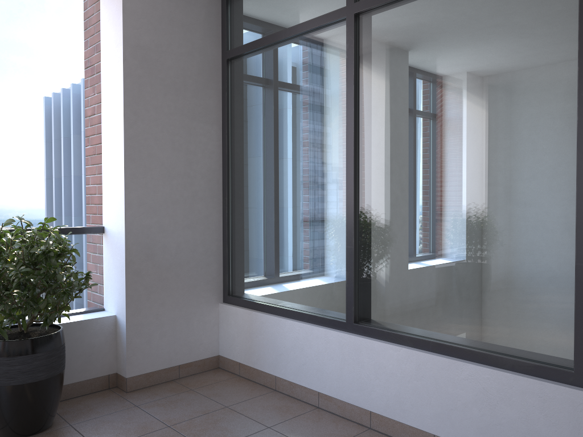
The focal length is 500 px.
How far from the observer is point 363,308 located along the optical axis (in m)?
2.92

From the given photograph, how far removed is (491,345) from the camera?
93.4 inches

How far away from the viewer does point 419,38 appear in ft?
8.59

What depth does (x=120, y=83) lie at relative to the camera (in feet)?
11.0

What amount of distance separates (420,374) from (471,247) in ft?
2.33

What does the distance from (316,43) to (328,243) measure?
1.25 metres

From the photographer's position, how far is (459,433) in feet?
7.97

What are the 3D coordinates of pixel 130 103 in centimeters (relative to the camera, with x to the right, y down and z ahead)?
(-107, -76, 335)

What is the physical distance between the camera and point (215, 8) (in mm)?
3796

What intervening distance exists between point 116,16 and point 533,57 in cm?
258

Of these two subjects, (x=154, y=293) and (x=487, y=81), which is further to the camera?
(x=154, y=293)

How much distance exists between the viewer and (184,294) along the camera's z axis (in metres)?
3.66

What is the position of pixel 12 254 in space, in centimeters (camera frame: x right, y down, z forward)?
(-144, 18, 260)

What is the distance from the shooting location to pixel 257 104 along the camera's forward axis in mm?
3583

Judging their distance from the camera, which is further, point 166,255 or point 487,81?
point 166,255

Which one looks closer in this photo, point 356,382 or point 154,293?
point 356,382

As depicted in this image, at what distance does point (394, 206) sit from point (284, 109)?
110cm

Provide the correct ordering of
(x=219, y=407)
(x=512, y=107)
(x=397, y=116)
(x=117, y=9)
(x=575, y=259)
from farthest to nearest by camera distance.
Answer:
(x=117, y=9), (x=219, y=407), (x=397, y=116), (x=512, y=107), (x=575, y=259)

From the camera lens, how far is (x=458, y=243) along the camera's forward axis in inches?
97.8

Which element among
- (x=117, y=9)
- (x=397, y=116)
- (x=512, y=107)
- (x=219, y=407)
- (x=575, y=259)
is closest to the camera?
(x=575, y=259)

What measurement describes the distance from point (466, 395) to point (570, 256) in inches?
32.0

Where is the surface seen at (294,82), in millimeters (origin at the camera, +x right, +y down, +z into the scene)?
(20, -892, 3304)

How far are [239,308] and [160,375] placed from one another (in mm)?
714
